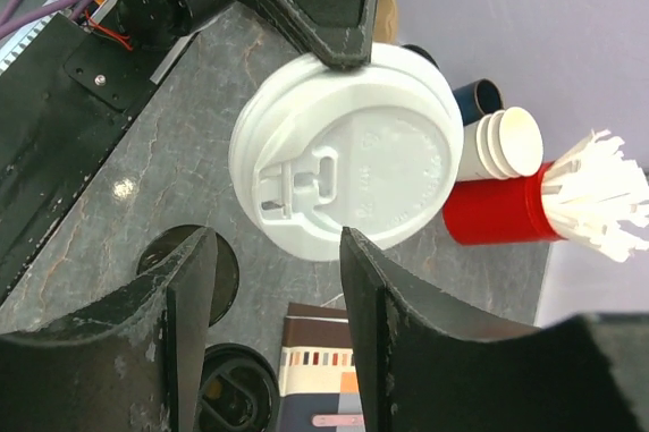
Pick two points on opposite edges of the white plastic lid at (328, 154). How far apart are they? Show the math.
Physical size ≈ 8.8 cm
Edge pixels: (231, 176), (462, 126)
Apparent size = √((462 − 231)² + (176 − 126)²) = 236 px
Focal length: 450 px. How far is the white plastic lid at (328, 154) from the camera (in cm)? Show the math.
Distance from the camera = focal length × physical size ÷ apparent size = 450 × 8.8 ÷ 236 = 16.8 cm
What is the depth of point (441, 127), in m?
0.158
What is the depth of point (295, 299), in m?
0.520
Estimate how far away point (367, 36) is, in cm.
14.8
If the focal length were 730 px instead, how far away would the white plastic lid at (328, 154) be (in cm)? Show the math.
Distance from the camera = focal length × physical size ÷ apparent size = 730 × 8.8 ÷ 236 = 27.2 cm
